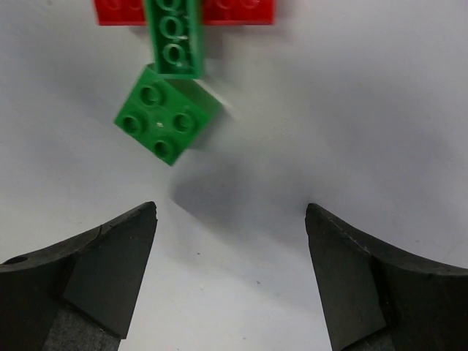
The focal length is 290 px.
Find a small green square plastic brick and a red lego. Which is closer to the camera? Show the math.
Small green square plastic brick: at (164, 113), depth: about 11.4 cm
Red lego: at (220, 12), depth: about 9.4 cm
Comparison: 9.4 < 11.4
Closer to the camera: red lego
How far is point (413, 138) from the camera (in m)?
0.121
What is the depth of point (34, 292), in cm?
6.4
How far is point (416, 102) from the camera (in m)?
0.113
